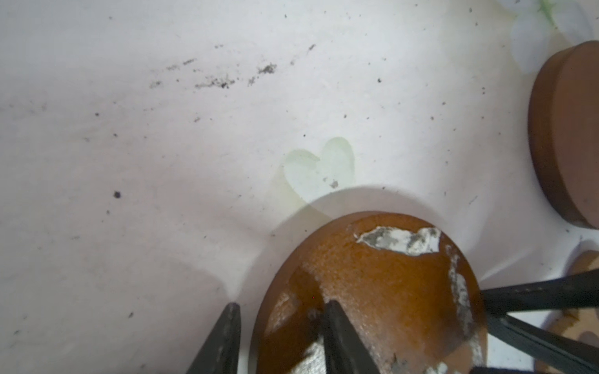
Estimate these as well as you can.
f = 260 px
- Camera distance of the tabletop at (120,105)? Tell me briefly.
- Depth: 85 mm.
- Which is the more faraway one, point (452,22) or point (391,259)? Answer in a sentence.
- Point (452,22) is farther.
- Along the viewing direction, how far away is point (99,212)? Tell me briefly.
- Roughly 84 mm.
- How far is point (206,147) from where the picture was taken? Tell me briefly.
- 96 mm from the camera.
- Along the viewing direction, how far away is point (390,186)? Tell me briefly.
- Estimated at 127 mm.
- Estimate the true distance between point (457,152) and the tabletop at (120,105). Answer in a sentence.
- That's roughly 154 mm.
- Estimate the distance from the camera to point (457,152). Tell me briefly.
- Depth: 142 mm.
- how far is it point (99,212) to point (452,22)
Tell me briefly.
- About 183 mm apart.
